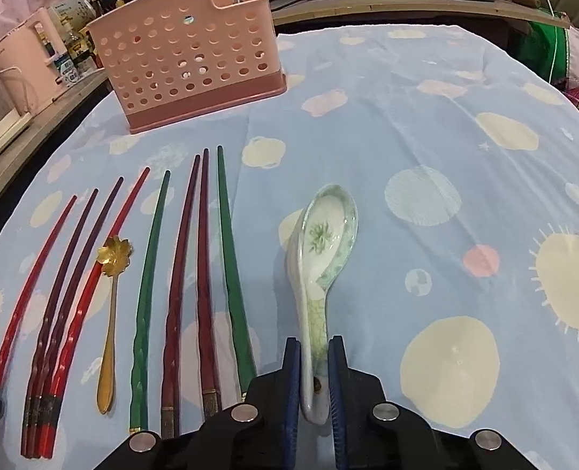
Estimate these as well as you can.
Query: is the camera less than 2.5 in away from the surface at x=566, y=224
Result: No.
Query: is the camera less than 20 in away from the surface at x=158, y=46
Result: Yes.
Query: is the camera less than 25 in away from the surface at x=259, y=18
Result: Yes.
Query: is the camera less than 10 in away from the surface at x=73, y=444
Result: Yes.
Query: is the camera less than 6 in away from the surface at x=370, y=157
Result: No.
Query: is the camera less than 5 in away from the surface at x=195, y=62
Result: No.
